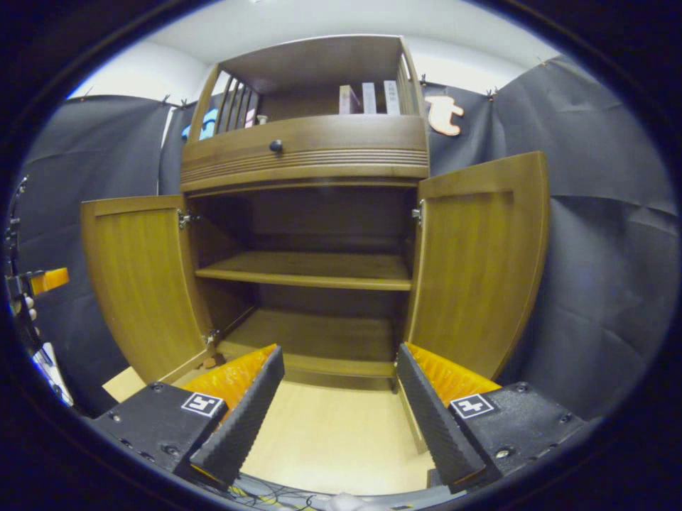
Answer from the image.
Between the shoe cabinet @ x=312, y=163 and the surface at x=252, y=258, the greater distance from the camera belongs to the surface at x=252, y=258.
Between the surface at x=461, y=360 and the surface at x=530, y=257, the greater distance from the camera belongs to the surface at x=461, y=360.
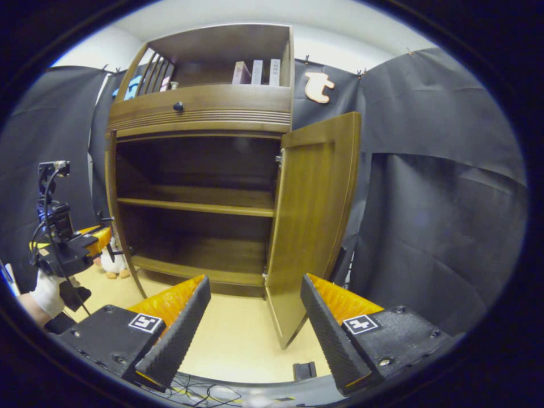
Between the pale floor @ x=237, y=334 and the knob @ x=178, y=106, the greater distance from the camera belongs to the pale floor.
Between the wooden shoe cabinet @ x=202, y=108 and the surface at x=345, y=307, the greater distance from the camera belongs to the wooden shoe cabinet @ x=202, y=108.
